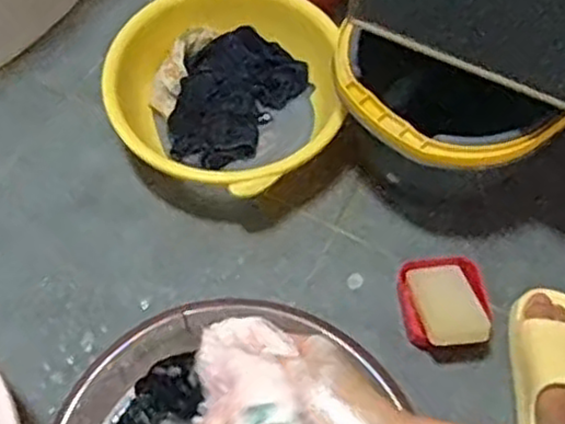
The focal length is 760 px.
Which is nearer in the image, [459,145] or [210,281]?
[459,145]

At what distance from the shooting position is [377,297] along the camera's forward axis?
0.87 metres

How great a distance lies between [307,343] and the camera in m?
0.49

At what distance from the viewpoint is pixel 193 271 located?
0.89m

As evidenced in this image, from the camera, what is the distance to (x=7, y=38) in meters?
1.00

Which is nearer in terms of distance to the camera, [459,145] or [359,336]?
[459,145]

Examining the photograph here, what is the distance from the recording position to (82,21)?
1.06 meters

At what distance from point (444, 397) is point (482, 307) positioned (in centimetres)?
10.1

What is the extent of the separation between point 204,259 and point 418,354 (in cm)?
25.9

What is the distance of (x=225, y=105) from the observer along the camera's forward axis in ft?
3.14

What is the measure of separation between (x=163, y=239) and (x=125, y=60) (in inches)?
8.72

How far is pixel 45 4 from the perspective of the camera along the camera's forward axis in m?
1.02

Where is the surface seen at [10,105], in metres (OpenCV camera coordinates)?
(-0.367, -0.142, 0.983)

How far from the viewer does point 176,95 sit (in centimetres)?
95.0

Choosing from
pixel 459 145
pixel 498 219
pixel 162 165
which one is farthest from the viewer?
pixel 498 219

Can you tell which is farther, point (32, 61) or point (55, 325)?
point (32, 61)

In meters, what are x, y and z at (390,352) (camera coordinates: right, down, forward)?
(0.113, 0.147, 0.848)

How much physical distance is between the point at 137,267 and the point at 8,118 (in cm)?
28.0

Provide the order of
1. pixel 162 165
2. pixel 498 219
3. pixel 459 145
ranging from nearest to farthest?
pixel 459 145 → pixel 162 165 → pixel 498 219

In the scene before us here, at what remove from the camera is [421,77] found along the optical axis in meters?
1.04

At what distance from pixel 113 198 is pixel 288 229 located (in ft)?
0.73

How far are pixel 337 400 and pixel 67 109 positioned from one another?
681mm

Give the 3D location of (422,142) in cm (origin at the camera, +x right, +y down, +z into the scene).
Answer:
(13.7, -7.0, 76.4)
